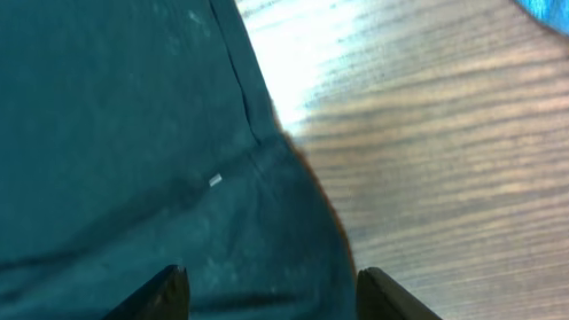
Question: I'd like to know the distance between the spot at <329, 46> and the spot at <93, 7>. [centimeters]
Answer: Roughly 13.5 centimeters.

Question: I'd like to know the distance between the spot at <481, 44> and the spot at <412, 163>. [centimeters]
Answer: Roughly 6.9 centimeters.

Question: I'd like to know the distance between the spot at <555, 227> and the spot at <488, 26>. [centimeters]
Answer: Roughly 11.1 centimeters.

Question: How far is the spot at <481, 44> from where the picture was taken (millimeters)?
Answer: 188 millimeters or so.

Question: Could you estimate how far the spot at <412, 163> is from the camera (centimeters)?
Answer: About 20.3 centimeters from the camera.

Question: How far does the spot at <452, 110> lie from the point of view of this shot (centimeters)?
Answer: That's 19.5 centimeters.

